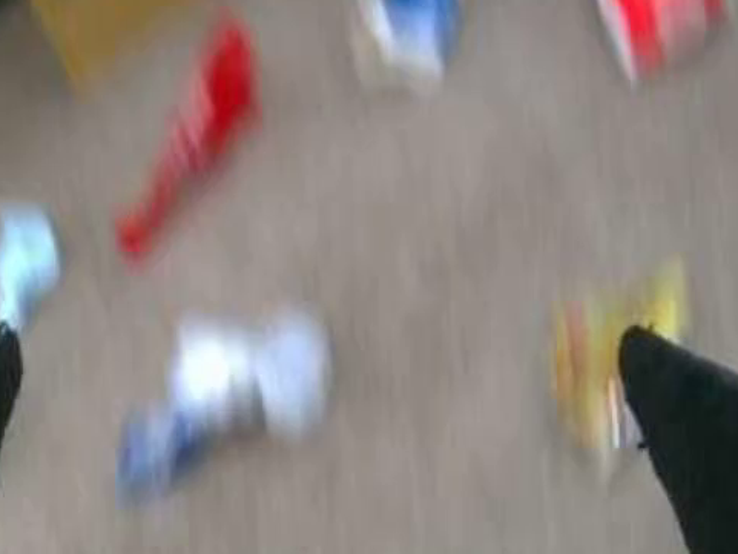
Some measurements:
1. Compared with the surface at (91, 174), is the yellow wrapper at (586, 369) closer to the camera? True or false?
true
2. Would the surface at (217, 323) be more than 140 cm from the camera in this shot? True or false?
false
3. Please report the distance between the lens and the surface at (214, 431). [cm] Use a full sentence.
The surface at (214, 431) sits 57.9 cm from the camera.
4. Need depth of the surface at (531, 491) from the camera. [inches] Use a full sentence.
Looking through the camera, the surface at (531, 491) is about 18.8 in away.
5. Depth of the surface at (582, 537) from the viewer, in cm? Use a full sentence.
The estimated depth of the surface at (582, 537) from the camera is 45.1 cm.
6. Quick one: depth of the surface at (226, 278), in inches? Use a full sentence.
The estimated depth of the surface at (226, 278) from the camera is 27.0 in.
